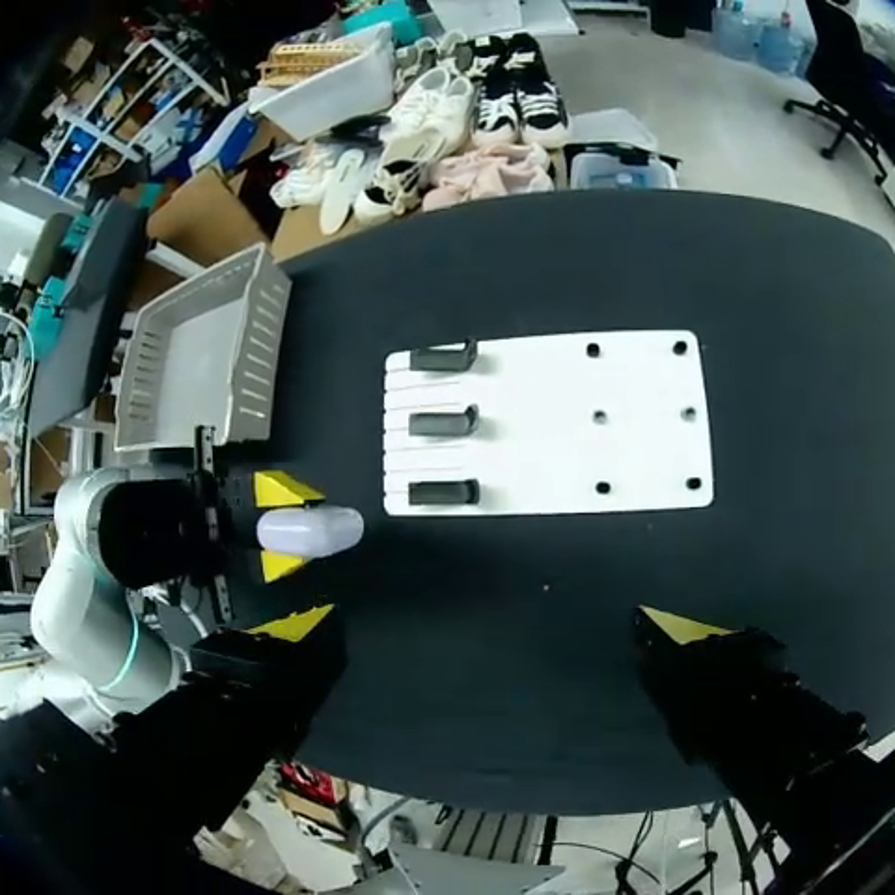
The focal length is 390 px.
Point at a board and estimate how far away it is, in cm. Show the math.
Position in the image: (633, 439)
Opposite edges: (542, 336), (549, 513)
Size in the image = sqrt((549 - 542)**2 + (513 - 336)**2) = 177 px
Actual size ~ 15.9 cm
Depth = focal length * actual size / size in the image = 390 * 15.9 / 177 = 35.0 cm
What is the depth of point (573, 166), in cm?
90.5
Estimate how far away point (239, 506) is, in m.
0.200
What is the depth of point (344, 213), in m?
0.700
